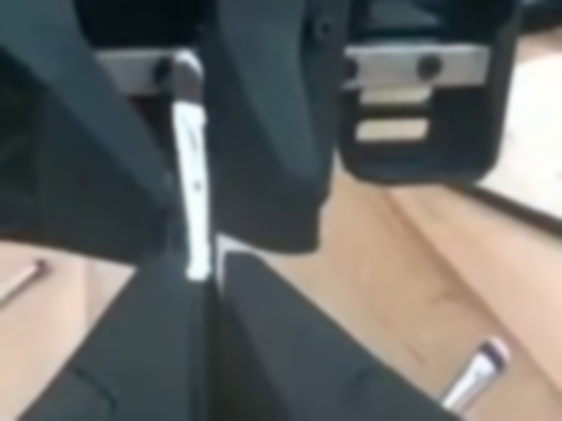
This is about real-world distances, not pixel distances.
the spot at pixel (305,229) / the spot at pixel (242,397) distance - 4.6 cm
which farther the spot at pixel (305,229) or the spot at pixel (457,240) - the spot at pixel (457,240)
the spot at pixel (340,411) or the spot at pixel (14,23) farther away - the spot at pixel (14,23)
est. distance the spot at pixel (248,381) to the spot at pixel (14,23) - 8.8 cm
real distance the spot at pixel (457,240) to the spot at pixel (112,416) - 30.5 cm
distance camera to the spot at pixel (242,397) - 8.4 cm
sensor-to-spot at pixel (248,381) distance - 8.1 cm
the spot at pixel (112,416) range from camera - 6.6 cm
